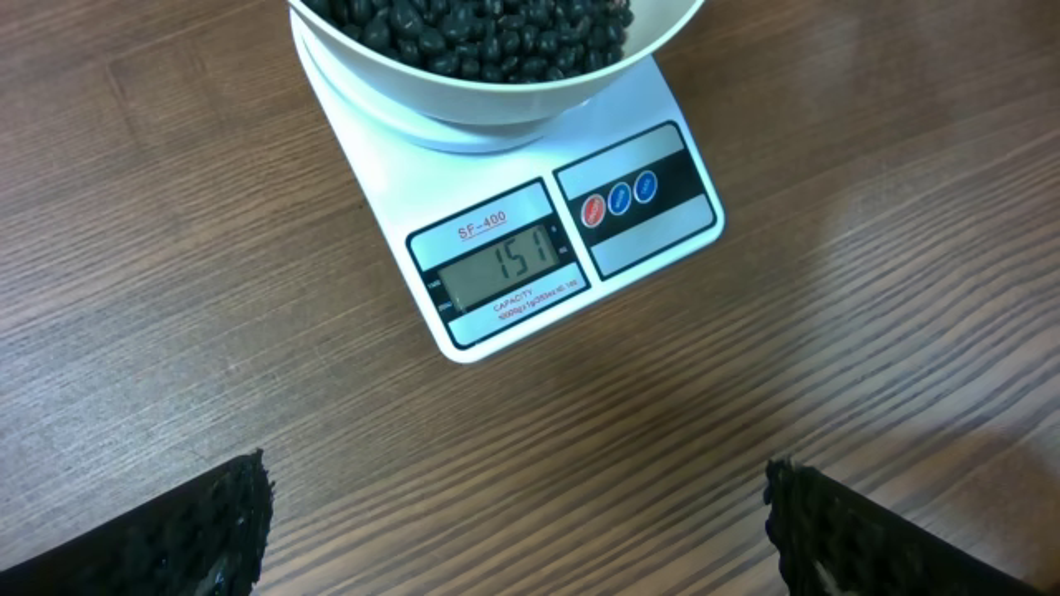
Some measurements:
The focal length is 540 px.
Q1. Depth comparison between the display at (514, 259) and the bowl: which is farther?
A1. The display.

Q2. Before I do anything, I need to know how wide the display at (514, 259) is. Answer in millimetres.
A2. 20 millimetres.

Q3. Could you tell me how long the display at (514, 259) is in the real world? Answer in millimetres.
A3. 51 millimetres.

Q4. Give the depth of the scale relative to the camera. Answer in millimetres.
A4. 243 millimetres.

